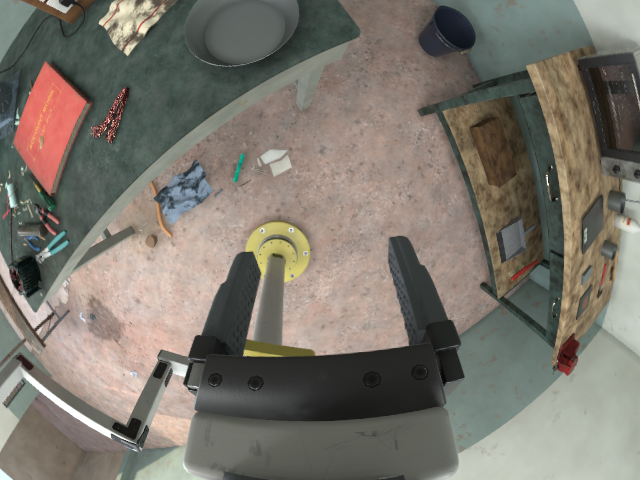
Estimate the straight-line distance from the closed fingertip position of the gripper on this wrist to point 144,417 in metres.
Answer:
0.44

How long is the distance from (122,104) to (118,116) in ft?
0.09

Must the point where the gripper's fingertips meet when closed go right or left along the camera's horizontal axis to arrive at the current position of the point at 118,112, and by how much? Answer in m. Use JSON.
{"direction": "left", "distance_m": 0.438}

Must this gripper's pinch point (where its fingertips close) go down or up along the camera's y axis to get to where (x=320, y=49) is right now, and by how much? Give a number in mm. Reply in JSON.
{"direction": "up", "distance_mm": 387}

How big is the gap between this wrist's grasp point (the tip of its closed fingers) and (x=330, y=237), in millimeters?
1297

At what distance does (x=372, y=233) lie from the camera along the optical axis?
1.45 m

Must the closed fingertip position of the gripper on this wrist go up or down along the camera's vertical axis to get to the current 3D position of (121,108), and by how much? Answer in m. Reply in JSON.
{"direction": "up", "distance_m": 0.293}

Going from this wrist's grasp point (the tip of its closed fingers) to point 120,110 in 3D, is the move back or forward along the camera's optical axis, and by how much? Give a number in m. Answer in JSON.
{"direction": "forward", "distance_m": 0.244}

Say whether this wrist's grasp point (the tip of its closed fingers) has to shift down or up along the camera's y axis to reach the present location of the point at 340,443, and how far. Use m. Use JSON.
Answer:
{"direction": "down", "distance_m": 0.038}

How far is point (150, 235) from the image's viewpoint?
1270 mm

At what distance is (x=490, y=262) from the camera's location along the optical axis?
138.5 centimetres

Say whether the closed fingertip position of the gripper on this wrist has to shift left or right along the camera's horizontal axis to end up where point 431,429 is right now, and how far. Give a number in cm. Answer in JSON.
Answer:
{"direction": "right", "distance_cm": 2.5}

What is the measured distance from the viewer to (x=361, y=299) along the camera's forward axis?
1.58 metres

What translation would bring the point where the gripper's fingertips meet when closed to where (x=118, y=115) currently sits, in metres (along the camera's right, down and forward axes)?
(-0.437, -0.278, 0.246)

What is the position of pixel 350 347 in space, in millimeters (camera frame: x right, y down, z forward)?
(220, 775, 1699)

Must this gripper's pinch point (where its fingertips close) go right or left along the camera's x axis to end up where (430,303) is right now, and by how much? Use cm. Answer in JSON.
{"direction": "right", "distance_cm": 4.0}

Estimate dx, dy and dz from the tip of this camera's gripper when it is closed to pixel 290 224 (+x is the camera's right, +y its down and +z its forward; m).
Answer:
(-0.158, -0.091, 1.204)

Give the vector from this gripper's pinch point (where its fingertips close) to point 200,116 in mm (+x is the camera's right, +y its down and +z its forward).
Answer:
(-237, -252, 288)
